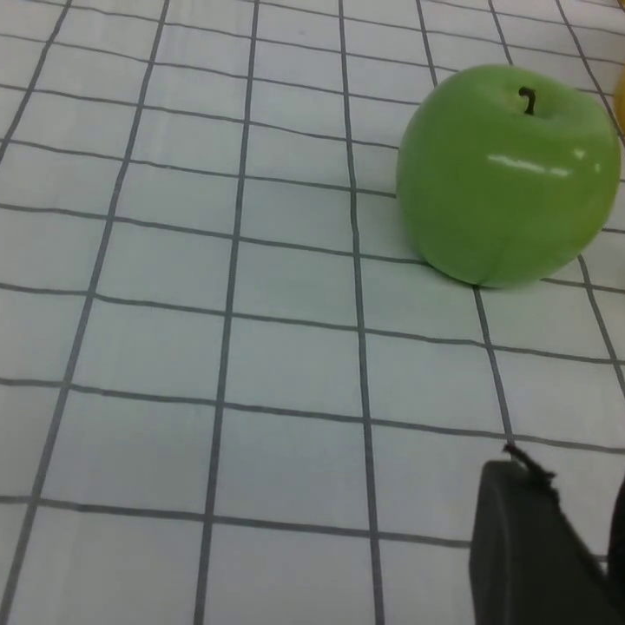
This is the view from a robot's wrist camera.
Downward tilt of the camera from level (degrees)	46
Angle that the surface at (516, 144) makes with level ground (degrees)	43
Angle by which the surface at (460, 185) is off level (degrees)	78
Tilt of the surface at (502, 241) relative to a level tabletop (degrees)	85
